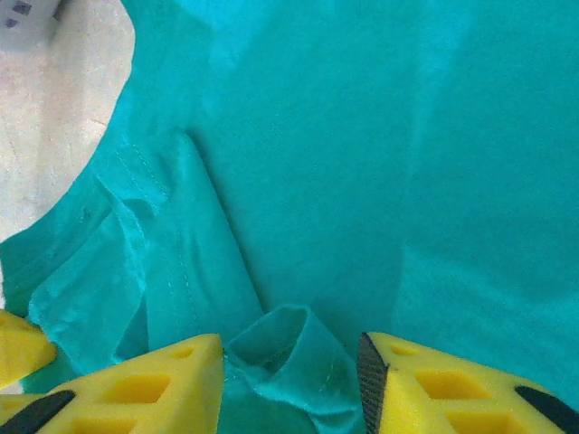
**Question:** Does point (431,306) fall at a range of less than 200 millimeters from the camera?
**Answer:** Yes

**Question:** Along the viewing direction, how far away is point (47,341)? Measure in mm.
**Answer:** 173

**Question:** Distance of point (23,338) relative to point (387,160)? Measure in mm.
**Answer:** 183

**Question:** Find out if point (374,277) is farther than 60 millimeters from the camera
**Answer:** Yes

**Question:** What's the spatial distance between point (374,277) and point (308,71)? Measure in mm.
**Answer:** 71

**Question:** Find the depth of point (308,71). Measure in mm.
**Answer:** 119

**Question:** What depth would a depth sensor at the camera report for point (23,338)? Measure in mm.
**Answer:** 168

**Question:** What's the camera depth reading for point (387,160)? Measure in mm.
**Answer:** 103

